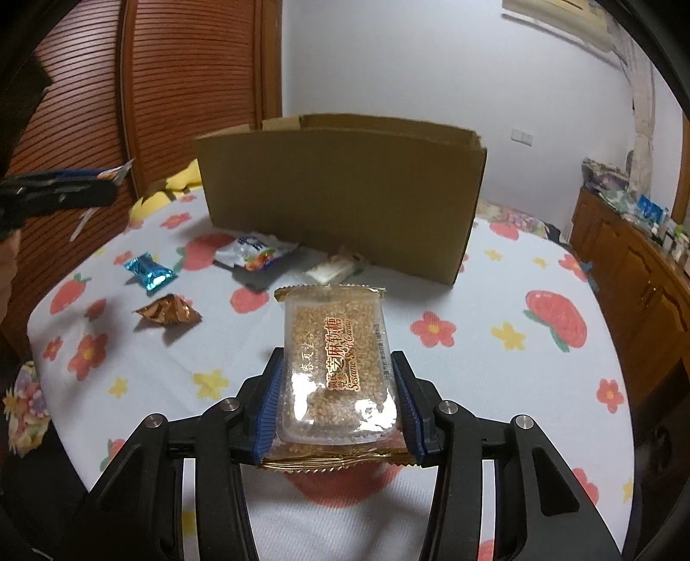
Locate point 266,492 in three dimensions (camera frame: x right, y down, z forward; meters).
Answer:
(-0.035, 0.102, 0.098)

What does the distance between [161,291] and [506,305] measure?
320mm

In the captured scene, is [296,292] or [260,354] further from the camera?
[260,354]

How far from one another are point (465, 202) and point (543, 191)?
6.777ft

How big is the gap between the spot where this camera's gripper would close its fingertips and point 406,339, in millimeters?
66

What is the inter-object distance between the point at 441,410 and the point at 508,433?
0.026 m

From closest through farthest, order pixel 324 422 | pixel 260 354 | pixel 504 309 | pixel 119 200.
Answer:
pixel 324 422, pixel 260 354, pixel 504 309, pixel 119 200

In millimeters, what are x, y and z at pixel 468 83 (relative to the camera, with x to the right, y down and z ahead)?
(902, -1398, 1274)

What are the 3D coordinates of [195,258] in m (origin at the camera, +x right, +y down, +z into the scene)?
(-0.156, -0.030, 0.260)

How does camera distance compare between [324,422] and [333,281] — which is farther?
[333,281]

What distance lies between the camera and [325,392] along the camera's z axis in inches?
3.59

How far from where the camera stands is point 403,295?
212mm

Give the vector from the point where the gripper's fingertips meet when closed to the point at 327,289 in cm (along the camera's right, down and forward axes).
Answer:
(-0.6, -3.4, 0.1)

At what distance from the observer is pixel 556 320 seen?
18.1cm

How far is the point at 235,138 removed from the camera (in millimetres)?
218

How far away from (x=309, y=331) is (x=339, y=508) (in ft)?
0.293

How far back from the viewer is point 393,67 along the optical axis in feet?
4.599

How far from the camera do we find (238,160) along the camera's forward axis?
0.234 meters

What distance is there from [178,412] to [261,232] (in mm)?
208

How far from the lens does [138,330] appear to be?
0.177 m

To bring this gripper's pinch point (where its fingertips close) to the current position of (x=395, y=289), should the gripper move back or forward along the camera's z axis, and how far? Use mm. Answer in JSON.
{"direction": "forward", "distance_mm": 89}

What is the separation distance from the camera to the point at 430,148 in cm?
15.7

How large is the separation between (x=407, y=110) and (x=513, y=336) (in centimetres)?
196.0

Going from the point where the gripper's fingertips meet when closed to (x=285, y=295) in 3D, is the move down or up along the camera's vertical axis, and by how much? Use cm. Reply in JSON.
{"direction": "up", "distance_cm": 3.1}

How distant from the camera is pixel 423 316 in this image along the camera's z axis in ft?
0.634

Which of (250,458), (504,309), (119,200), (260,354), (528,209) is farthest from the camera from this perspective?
(528,209)

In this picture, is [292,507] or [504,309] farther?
[504,309]
